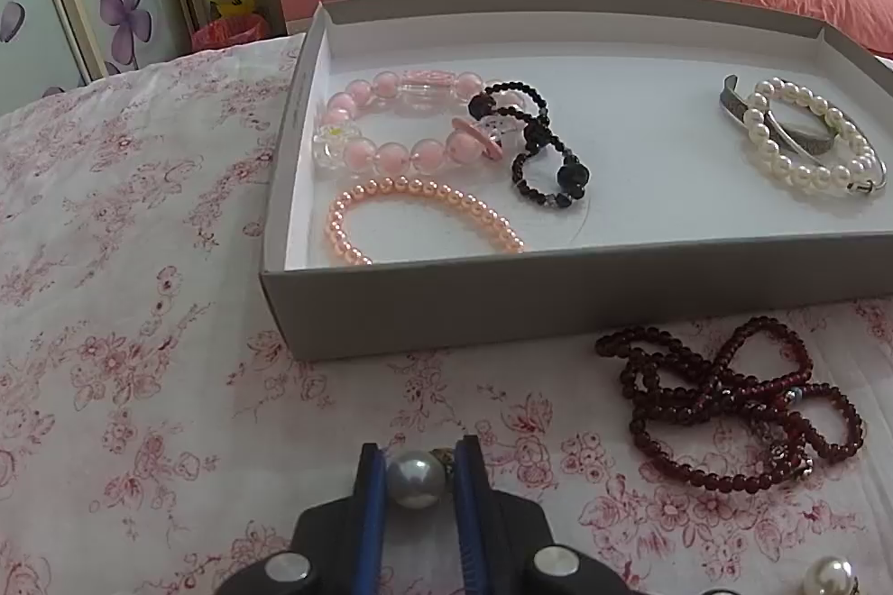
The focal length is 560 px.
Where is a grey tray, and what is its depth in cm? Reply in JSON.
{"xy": [604, 285], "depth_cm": 13.1}
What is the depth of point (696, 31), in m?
0.26
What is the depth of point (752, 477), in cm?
11.5
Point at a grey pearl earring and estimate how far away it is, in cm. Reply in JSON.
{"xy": [417, 480], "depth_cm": 11.9}
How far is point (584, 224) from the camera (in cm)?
17.7
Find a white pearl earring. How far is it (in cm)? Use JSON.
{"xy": [827, 582], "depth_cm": 9.2}
